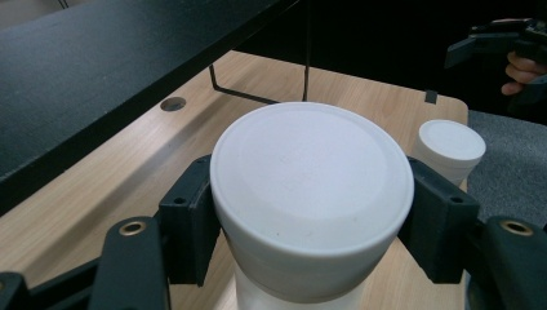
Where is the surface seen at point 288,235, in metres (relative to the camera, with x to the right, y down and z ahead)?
(0.004, 0.020, 0.070)

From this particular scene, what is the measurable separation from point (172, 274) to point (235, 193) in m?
0.030

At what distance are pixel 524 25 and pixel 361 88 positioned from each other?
12.90 inches

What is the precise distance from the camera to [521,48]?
408 millimetres

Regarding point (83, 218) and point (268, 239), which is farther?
point (83, 218)

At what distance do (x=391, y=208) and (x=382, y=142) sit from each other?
25mm

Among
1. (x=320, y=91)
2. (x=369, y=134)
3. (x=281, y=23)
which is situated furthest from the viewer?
(x=281, y=23)

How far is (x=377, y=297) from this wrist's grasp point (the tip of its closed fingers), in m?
0.321

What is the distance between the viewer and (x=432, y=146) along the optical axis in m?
0.324

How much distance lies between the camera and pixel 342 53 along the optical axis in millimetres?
1070

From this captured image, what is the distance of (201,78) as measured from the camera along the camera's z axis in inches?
30.83

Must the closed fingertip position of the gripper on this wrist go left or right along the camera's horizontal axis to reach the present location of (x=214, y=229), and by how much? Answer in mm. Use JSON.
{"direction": "left", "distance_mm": 29}

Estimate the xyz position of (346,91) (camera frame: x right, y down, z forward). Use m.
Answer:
(0.184, -0.163, 0.708)

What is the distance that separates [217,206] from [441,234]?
0.206 ft

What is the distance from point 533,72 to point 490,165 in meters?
1.103

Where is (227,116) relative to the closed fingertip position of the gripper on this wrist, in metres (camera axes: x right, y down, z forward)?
(-0.116, -0.096, 0.534)

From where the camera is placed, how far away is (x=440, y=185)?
0.273 ft

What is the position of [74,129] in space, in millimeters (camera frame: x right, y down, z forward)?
(-139, -18, 193)

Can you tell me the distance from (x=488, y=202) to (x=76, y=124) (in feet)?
4.669

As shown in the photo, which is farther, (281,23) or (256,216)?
(281,23)

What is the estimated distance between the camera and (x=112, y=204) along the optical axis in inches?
18.69

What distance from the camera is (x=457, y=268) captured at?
0.260ft

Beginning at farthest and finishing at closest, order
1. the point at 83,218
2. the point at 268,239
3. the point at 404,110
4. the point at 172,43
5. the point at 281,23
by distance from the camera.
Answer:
the point at 281,23 > the point at 404,110 > the point at 83,218 > the point at 172,43 > the point at 268,239

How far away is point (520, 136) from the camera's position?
4.686 feet

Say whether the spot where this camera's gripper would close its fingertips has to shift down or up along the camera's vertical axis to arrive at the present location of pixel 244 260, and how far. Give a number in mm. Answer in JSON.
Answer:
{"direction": "down", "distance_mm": 24}

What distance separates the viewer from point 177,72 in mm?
260

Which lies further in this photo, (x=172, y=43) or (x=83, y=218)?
(x=83, y=218)
